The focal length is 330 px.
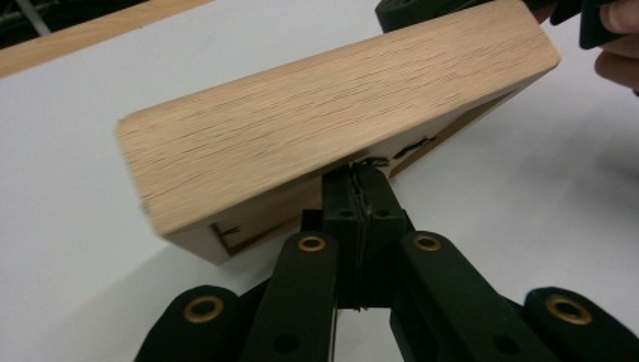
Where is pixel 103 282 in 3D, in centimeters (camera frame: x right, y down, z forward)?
(-11.3, 5.3, 16.9)

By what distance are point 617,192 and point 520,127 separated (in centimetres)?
7.1

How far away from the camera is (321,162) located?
0.074 metres

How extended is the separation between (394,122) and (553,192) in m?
0.182

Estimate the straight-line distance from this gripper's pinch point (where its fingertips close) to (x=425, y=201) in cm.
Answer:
10.4

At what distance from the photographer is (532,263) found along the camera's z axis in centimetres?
17.7

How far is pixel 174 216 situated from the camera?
7.3cm

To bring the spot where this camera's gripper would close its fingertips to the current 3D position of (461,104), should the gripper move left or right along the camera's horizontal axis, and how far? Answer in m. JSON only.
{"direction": "right", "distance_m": 0.035}

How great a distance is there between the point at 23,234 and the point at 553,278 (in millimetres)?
295

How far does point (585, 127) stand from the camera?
24.3 cm

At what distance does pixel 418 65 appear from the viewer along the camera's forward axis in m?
0.090

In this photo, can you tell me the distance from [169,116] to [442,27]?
90mm

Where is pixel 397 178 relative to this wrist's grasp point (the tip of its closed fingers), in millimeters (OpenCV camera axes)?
(40, -9, 98)

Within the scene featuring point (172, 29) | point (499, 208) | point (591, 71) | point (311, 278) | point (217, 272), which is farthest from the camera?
point (172, 29)

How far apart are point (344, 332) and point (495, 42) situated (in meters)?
0.135

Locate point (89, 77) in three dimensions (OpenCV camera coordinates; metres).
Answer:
(-0.196, -0.088, 0.276)

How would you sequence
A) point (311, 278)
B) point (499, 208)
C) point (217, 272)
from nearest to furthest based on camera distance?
point (311, 278)
point (217, 272)
point (499, 208)

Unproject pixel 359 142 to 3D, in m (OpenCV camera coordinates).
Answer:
(0.009, -0.009, 0.077)

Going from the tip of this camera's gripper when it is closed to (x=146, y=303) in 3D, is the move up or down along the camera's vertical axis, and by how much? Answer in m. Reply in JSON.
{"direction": "down", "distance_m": 0.054}

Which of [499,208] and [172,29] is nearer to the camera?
[499,208]

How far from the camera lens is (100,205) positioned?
19.8cm

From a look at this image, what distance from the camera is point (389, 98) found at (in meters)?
0.083

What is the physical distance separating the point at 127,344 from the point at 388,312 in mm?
124

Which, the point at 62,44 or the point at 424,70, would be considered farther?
the point at 62,44

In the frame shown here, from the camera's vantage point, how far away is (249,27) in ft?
1.069

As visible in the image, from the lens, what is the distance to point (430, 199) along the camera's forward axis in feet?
0.661

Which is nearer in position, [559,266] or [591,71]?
[559,266]
